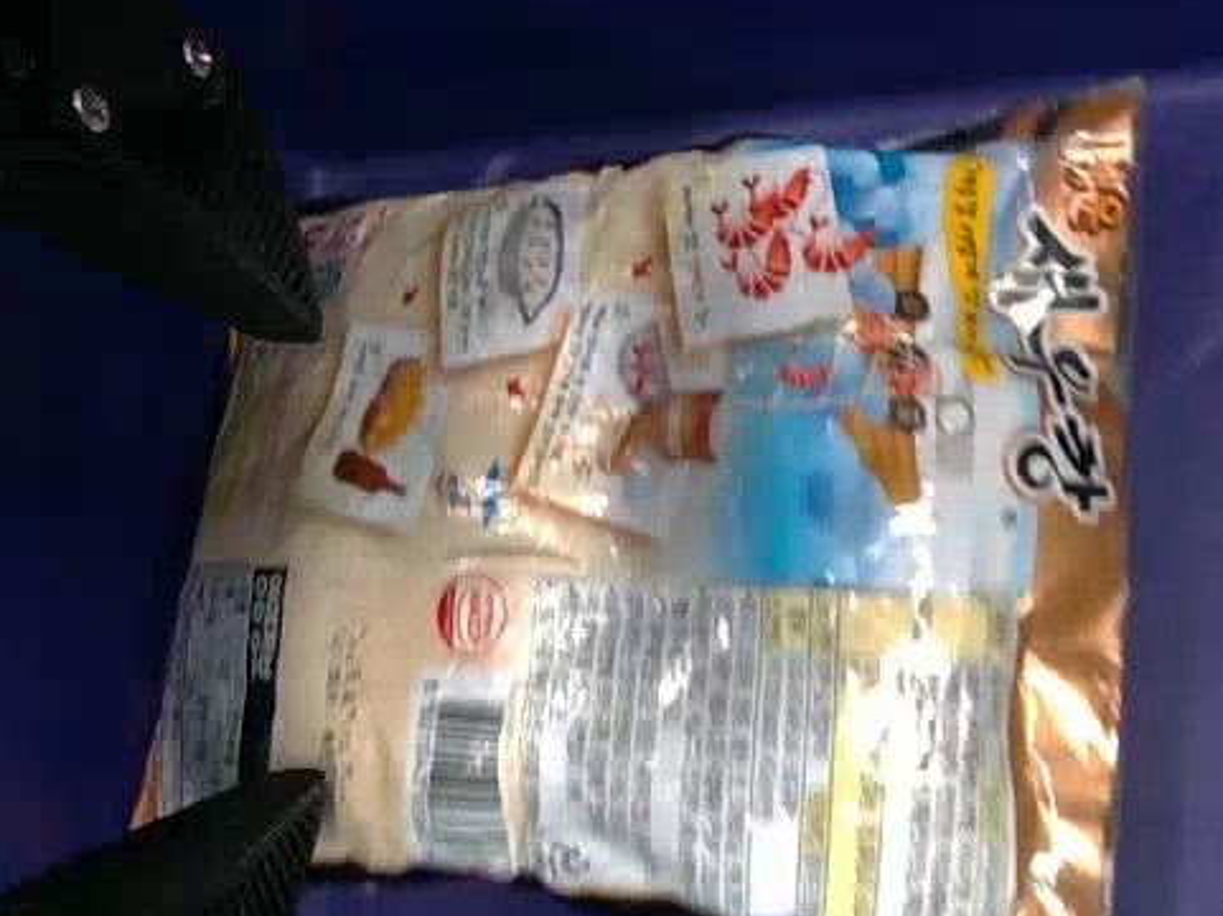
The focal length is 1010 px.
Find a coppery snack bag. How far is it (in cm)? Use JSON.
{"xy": [710, 601], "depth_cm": 17.7}
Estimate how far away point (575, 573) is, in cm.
18.4
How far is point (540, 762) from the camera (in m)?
0.179
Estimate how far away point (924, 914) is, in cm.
16.8
